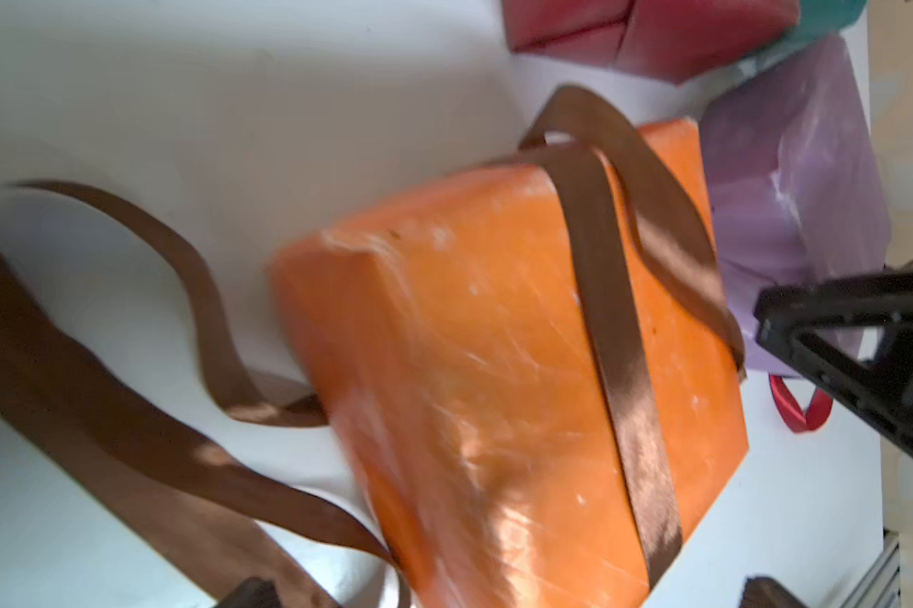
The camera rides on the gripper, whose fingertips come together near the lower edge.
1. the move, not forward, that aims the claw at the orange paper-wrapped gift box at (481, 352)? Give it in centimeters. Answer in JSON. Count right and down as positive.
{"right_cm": -0.7, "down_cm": -3.7}
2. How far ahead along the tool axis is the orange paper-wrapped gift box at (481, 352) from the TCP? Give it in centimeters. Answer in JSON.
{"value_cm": 3.1}
